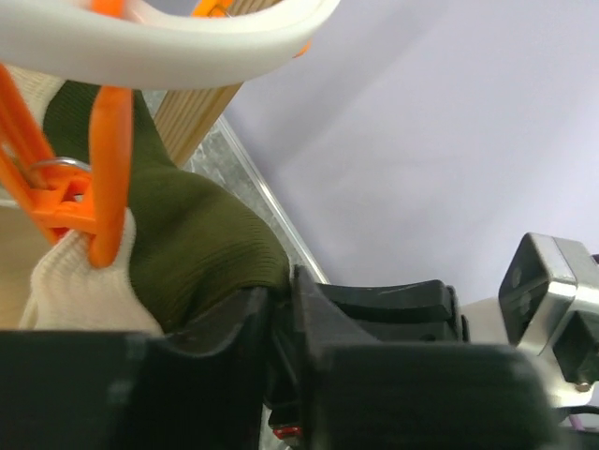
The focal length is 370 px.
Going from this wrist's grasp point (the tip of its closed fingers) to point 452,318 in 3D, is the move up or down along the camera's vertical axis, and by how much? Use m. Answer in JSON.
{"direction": "down", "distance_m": 0.025}

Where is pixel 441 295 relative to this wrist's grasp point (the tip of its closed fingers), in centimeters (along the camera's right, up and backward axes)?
(7.4, -1.5, -2.5)

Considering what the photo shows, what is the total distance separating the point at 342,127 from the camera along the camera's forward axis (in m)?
0.61

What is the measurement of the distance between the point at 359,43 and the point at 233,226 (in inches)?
19.03

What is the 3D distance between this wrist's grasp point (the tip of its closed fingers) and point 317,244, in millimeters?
598

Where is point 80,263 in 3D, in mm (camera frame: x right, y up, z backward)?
(-78, -13, -131)

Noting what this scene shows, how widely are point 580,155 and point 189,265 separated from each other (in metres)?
0.50

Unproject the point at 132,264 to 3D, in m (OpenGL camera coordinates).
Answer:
(-0.066, -0.015, -0.146)

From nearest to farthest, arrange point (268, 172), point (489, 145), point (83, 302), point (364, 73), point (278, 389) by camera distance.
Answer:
point (83, 302) < point (278, 389) < point (489, 145) < point (364, 73) < point (268, 172)

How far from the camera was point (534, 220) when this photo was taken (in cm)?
50.6

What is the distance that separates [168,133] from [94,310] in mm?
214

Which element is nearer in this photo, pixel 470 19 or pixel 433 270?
pixel 470 19

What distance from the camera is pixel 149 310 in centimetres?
14.1

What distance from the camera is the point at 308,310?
0.09 m

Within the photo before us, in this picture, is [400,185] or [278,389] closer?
[278,389]

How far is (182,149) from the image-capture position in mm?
306

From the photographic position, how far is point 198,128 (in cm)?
28.6

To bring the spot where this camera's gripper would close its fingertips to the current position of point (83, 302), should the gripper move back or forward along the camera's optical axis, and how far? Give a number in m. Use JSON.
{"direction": "back", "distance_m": 0.022}

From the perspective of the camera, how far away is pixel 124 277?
140mm

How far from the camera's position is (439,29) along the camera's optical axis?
18.68 inches

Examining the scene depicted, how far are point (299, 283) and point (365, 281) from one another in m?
0.63

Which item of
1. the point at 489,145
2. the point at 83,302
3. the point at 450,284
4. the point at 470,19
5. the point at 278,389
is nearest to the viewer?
the point at 83,302

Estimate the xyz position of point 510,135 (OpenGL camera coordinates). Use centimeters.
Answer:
(28.1, 12.1, -48.0)

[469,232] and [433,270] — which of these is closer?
[469,232]

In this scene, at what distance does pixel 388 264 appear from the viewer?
2.235 ft

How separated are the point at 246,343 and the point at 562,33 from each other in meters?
0.51

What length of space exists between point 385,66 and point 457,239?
0.951 feet
